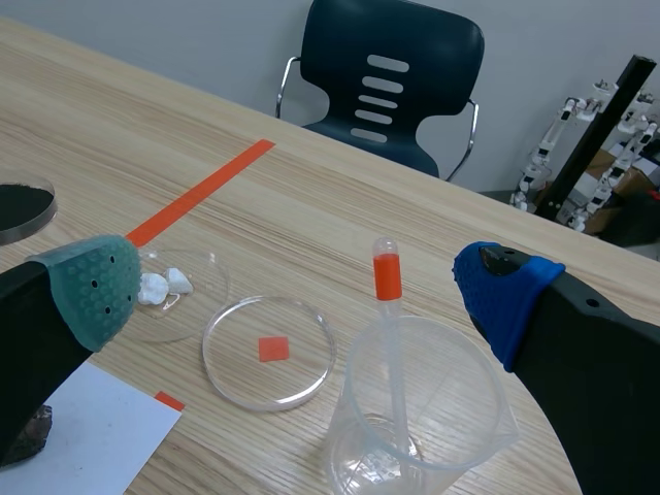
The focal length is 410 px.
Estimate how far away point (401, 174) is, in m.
0.502
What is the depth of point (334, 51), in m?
1.034
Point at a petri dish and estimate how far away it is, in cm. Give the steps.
Pixel: (241, 334)
Endpoints: (202, 353), (335, 353)
Size in pixels = 335 - 202 = 133 px
Physical size ~ 9.3 cm
Distance = focal length * physical size / size in pixels = 410 * 9.3 / 133 = 28.7 cm
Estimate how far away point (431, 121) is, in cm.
138.5
